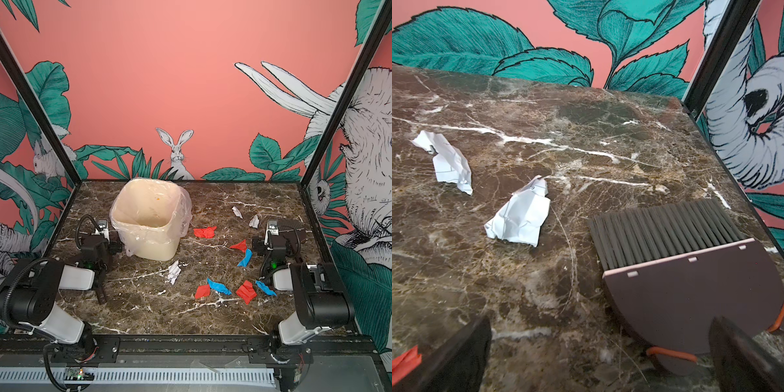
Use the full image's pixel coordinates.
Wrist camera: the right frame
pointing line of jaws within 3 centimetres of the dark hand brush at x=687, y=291 no
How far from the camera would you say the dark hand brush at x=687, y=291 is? 16.3 centimetres
